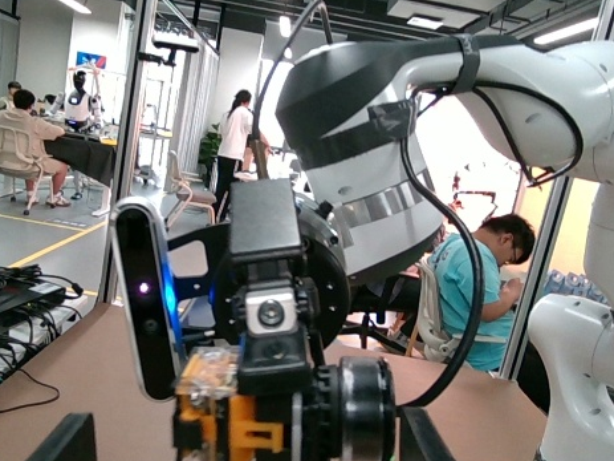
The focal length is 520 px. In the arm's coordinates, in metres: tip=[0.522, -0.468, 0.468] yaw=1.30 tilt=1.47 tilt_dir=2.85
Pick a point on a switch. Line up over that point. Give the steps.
Switch: at (251, 425)
Spot straight below the gripper: (250, 419)
Gap right in the picture ≈ 0.000 m
Gap up in the picture ≈ -0.005 m
Picture right, in the arm's axes = (cos(yaw), sin(yaw)) = (cos(1.30), sin(1.30)) = (0.267, 0.964)
Picture up, in the arm's axes = (-sin(yaw), cos(yaw)) = (-0.964, 0.267)
Move = gap right × picture right + gap up × picture up = 0.000 × (0.267, 0.964) + (-0.005) × (-0.964, 0.267) = (0.005, -0.001) m
Target = tip + move = (0.522, -0.468) + (0.005, -0.001) = (0.527, -0.469) m
Distance to move = √(0.005² + (-0.001)²) = 0.005 m
Lined up already (within 0.02 m)? 0.005 < 0.02, so yes
